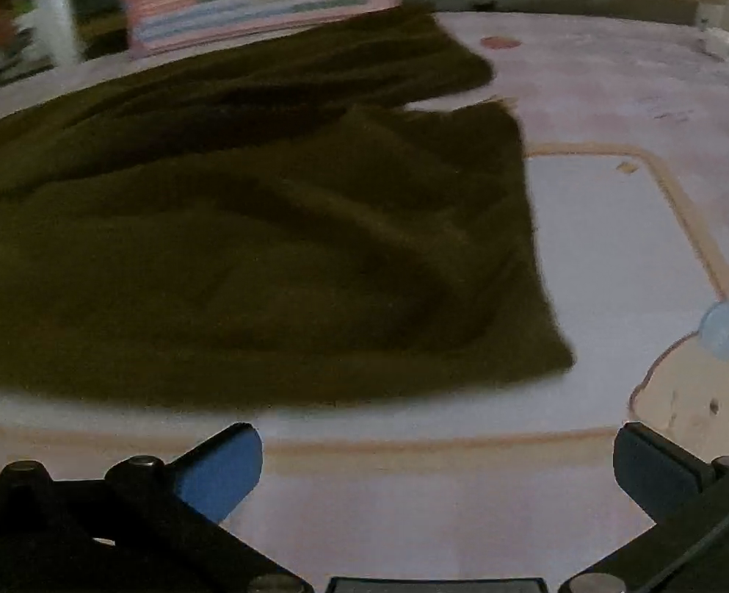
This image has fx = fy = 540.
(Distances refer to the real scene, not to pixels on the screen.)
How far is it from the point at (x=395, y=159) over to the point at (x=340, y=379)? Round it.
~5 inches
What's the camera depth reading for the point at (x=340, y=379)? Round it.
~8 inches
Let me know the depth of the point at (x=395, y=159). Round it.
~11 inches
Quick one: the point at (x=215, y=178) or the point at (x=715, y=63), which is farther out from the camera?
the point at (x=715, y=63)
